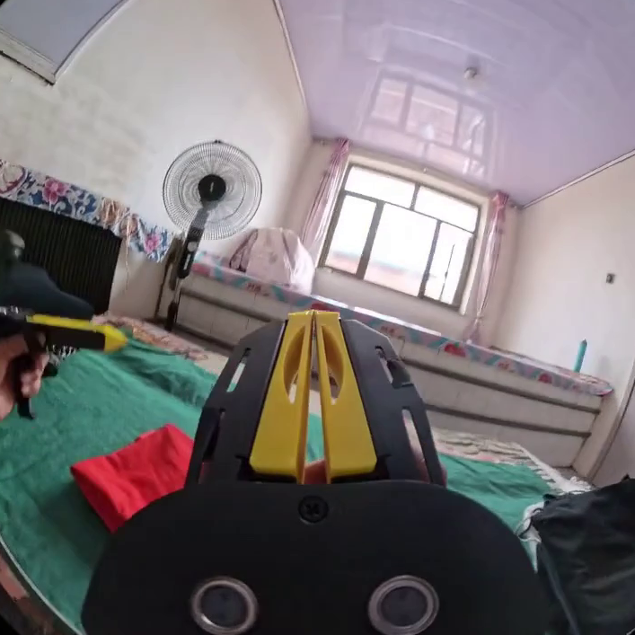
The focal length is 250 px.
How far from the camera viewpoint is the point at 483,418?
164.8 centimetres

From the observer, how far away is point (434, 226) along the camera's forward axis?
13.284 ft

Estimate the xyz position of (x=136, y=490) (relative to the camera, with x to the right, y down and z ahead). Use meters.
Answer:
(-0.344, 0.325, 0.336)

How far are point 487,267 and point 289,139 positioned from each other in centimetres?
378.2

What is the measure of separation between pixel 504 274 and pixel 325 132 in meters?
4.099

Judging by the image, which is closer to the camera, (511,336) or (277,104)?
(277,104)

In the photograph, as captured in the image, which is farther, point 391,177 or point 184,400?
point 391,177

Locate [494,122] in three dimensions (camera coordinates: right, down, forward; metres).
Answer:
(2.311, -2.562, 2.216)

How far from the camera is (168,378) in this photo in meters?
0.832

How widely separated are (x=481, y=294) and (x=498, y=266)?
0.634m

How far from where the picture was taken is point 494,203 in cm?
366.8

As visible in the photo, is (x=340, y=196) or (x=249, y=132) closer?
(x=249, y=132)

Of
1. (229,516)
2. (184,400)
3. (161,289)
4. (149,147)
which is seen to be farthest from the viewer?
(161,289)

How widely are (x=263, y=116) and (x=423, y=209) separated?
10.084 feet

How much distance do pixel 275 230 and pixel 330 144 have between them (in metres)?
2.302

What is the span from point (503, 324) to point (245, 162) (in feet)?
14.595

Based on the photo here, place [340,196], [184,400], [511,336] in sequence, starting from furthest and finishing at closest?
1. [340,196]
2. [511,336]
3. [184,400]

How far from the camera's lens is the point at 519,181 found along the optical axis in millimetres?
3049

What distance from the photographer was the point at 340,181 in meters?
4.061

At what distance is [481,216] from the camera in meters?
3.892

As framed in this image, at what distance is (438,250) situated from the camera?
406.1cm

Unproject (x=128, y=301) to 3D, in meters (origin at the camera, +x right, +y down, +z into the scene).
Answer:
(-1.327, -0.113, 1.494)

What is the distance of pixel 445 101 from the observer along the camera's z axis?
2286mm
